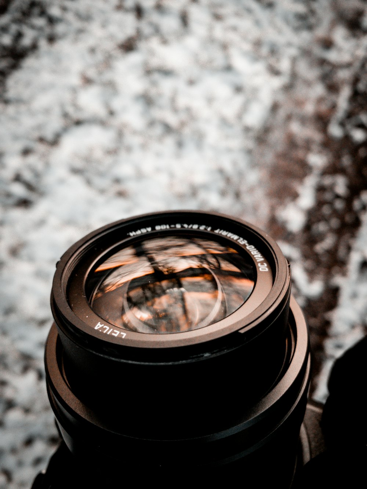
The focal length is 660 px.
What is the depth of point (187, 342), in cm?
13.9
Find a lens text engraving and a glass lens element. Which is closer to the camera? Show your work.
Lens text engraving: at (108, 330), depth ≈ 14.7 cm
Glass lens element: at (171, 284), depth ≈ 16.7 cm
Comparison: 14.7 < 16.7
Answer: lens text engraving
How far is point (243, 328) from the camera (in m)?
0.142
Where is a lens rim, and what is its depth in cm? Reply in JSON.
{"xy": [242, 427], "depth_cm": 14.8}
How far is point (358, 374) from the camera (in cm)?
17.5
